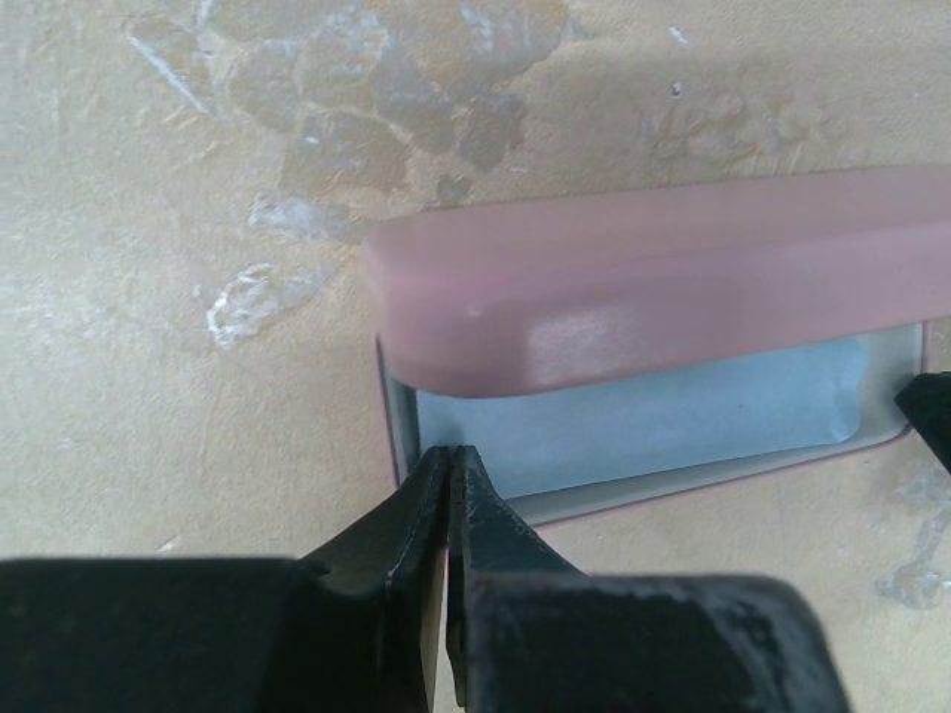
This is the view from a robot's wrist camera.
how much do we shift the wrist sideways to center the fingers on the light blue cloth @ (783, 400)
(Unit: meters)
right 0.101 meters
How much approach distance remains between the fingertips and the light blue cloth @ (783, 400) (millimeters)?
29 millimeters
